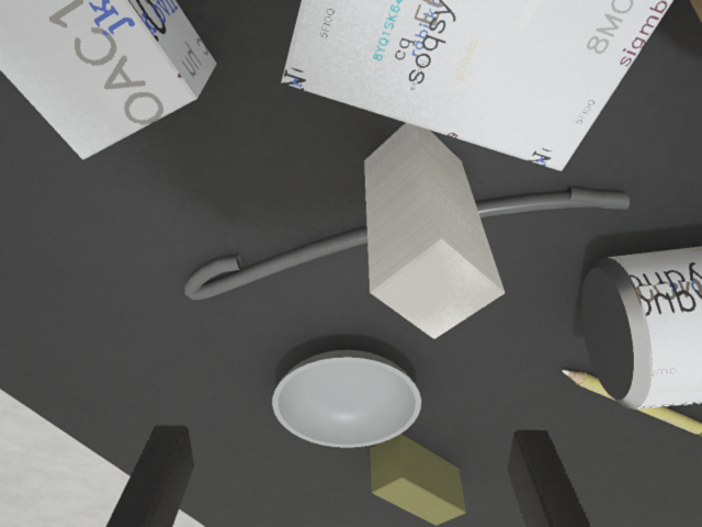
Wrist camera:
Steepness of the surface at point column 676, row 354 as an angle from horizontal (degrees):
31
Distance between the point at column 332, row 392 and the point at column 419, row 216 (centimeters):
17.8
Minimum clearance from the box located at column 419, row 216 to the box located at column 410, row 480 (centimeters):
17.4
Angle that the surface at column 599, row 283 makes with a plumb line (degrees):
0
